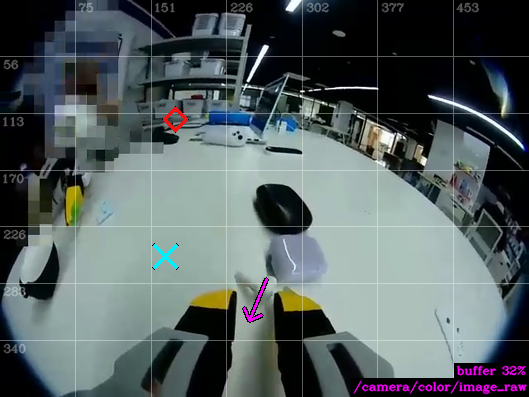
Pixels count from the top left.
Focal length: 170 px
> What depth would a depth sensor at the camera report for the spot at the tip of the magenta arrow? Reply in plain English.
It's roughly 4.2 in from the lens.
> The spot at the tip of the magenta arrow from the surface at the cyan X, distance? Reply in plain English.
Somewhere around 3.7 in.
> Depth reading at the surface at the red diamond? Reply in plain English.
Its depth is about 65.9 in.
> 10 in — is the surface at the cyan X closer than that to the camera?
yes
